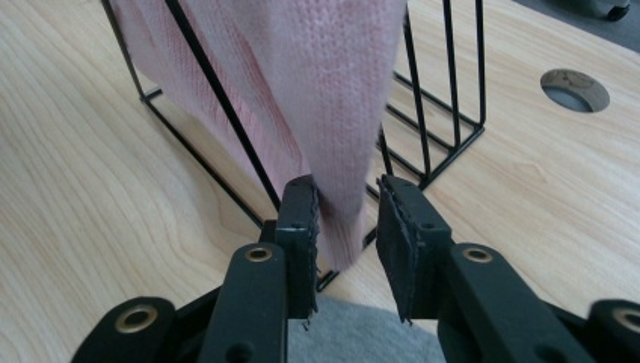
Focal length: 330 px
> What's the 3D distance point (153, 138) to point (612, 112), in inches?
~13.1 inches
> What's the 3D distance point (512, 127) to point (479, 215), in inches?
~3.2 inches
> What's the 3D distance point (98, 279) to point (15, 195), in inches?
~3.3 inches
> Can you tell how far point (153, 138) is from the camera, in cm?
~22.4 centimetres
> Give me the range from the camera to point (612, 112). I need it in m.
~0.242 metres
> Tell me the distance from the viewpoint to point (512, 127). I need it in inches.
~9.1 inches
